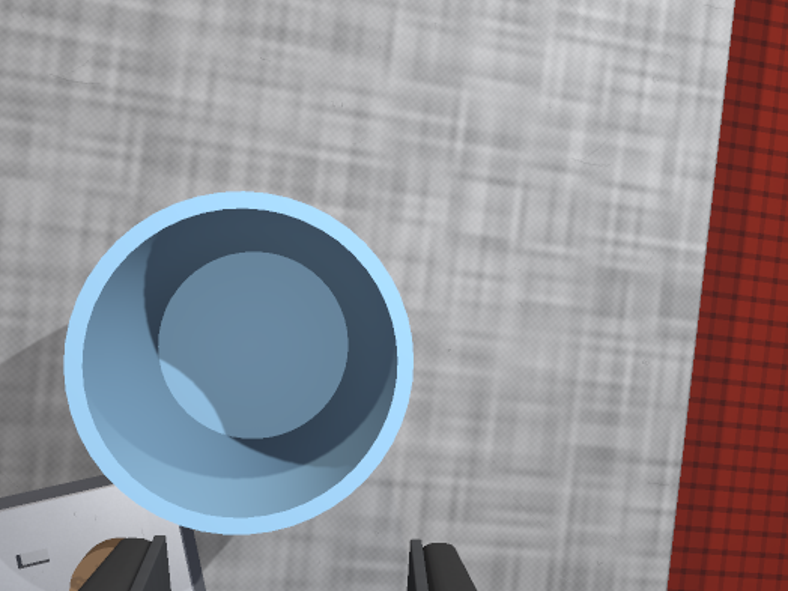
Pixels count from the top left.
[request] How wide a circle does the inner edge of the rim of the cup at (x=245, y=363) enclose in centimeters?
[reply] 7.4
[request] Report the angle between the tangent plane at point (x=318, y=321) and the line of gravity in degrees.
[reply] 90
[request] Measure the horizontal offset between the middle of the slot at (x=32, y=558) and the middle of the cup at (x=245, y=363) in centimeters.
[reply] 9.4
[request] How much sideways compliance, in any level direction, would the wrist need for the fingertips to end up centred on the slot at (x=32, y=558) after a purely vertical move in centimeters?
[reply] 8.4
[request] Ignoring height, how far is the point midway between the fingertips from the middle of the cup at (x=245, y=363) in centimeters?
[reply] 3.3
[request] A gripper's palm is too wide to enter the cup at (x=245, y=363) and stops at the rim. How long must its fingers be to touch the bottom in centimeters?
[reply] 7.1
